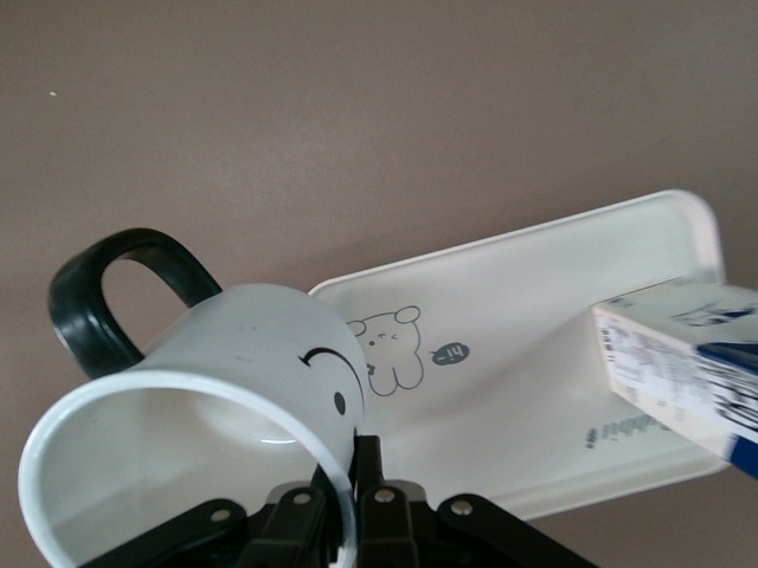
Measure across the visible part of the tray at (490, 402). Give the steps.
Physical size ≈ 22.7 cm
Edge pixels: (507, 234), (579, 505)
Size in the image = sqrt((579 - 507)^2 + (505 - 234)^2) = 280 px
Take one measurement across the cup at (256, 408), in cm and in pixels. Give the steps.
Physical size ≈ 8.7 cm
Edge pixels: (65, 396), (363, 415)
Size in the image = sqrt((363 - 65)^2 + (415 - 396)^2) = 299 px
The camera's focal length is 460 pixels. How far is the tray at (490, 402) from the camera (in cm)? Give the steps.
Distance = focal length * physical size / size in the image = 460 * 22.7 / 280 = 37.3 cm
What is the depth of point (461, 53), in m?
0.324
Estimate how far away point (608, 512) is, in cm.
37.6
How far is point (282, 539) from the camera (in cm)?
9.6
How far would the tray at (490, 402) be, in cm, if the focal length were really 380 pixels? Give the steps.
Distance = focal length * physical size / size in the image = 380 * 22.7 / 280 = 30.8 cm
